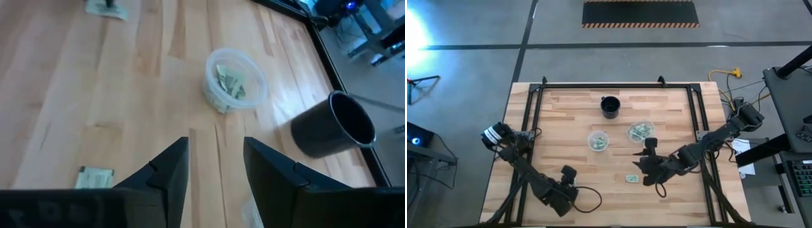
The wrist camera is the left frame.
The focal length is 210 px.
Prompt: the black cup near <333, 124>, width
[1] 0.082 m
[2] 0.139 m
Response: [1]

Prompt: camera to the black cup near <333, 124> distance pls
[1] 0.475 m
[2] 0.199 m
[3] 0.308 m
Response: [3]

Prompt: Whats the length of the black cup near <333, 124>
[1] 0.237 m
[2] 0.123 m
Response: [2]

